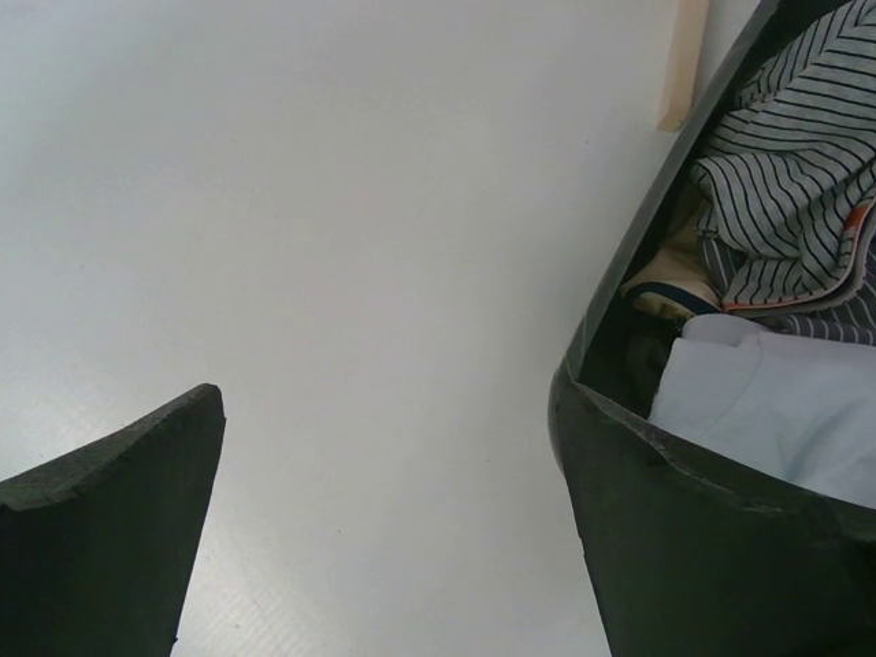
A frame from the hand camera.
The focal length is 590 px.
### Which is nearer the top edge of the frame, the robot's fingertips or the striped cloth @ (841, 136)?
The striped cloth @ (841, 136) is closer to the top edge than the robot's fingertips.

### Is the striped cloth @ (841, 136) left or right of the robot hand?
right

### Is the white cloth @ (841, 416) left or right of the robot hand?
right

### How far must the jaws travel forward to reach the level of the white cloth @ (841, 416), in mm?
Still 39 mm.

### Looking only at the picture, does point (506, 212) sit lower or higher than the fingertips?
In the picture, point (506, 212) appears higher than the fingertips.

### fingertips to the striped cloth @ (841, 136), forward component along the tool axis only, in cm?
16.2 cm ahead.

